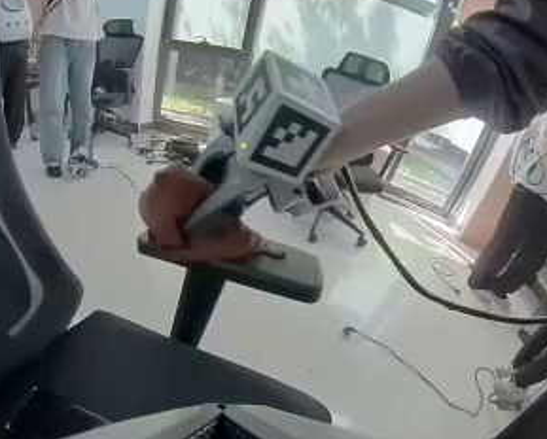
Seen from the camera, the spot at (383, 59) lies further off than the spot at (271, 228) by about 0.88 m.
The distance between the lens and the spot at (481, 203) is 2.67 m.
Relative to the camera, the spot at (362, 273) sits at a depth of 1.65 m.
The range from the camera to the spot at (330, 19) is 2.63 m.
The depth of the spot at (159, 125) is 3.07 m.
